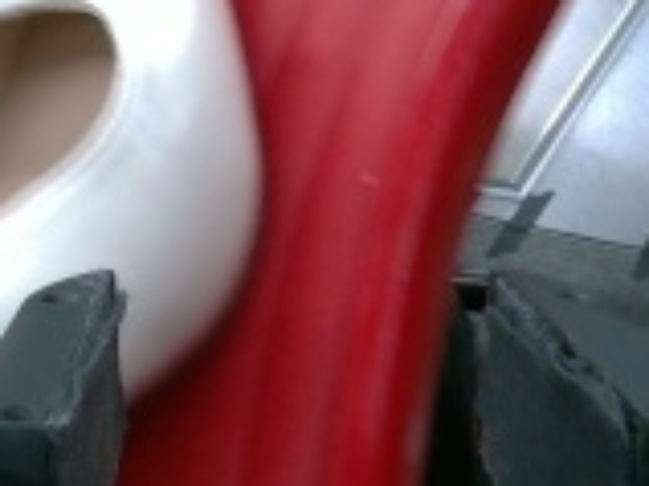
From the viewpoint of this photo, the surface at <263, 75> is 0.198 m away.
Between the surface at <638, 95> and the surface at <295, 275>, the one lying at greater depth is the surface at <638, 95>.
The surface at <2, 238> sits 0.144 m from the camera.
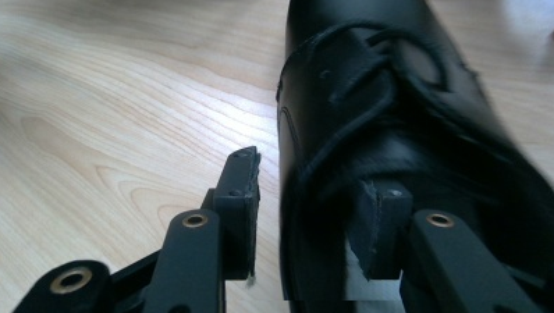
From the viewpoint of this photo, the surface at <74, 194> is 0.239 m away.
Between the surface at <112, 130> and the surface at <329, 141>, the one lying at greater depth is the surface at <112, 130>.
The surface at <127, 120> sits 0.252 m from the camera.
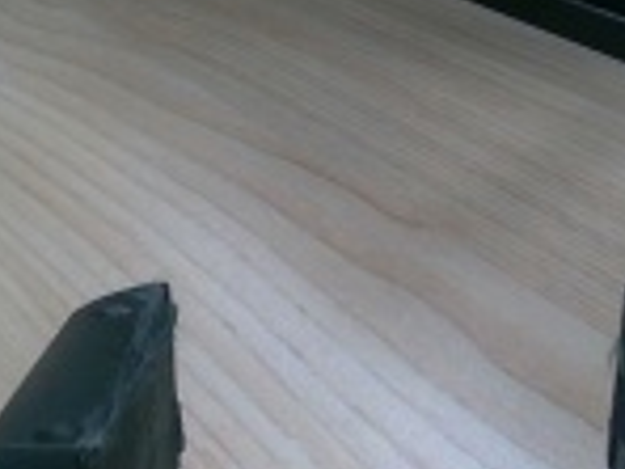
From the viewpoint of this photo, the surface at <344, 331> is 0.207 m away.
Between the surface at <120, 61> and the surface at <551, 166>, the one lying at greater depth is the surface at <120, 61>.
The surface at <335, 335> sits 0.207 m from the camera.
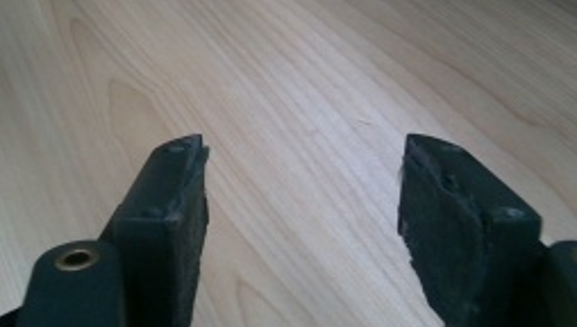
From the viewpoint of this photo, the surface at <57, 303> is 0.060 m away.
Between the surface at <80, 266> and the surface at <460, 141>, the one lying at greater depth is the surface at <460, 141>.
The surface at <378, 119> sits 0.210 m from the camera.
